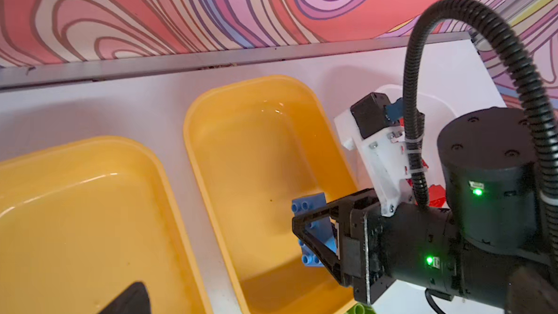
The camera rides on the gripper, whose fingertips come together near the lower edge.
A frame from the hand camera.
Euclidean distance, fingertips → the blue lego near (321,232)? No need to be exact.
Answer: Approx. 22cm.
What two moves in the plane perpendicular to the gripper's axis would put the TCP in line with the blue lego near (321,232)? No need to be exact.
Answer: Right 2cm, down 14cm.
